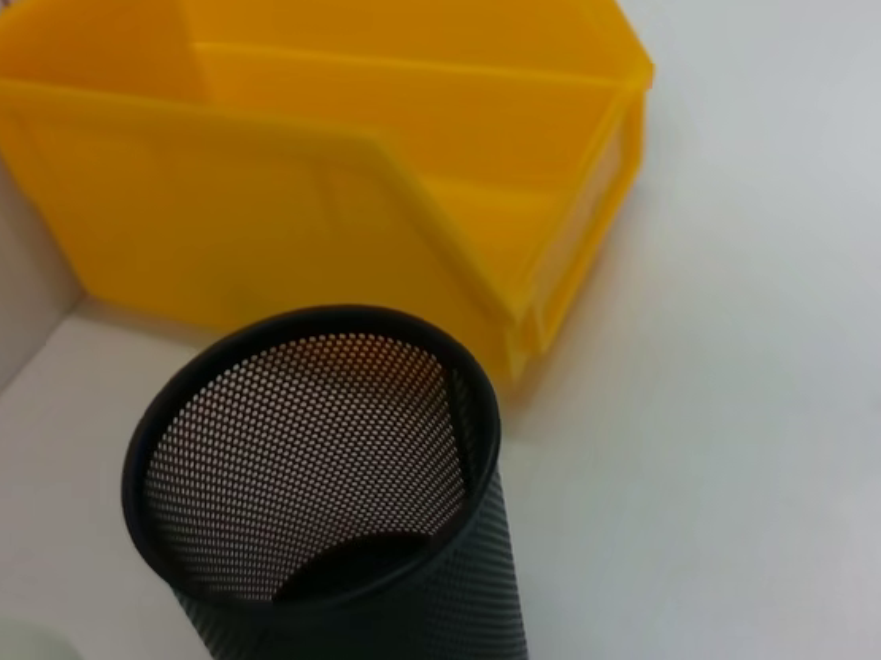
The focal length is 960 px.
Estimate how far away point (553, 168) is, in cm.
39.2
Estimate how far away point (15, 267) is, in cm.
38.7
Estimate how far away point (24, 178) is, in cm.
36.6
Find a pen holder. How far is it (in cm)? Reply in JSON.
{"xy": [327, 525], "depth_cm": 28.7}
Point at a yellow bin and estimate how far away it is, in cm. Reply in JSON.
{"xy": [343, 175], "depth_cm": 27.2}
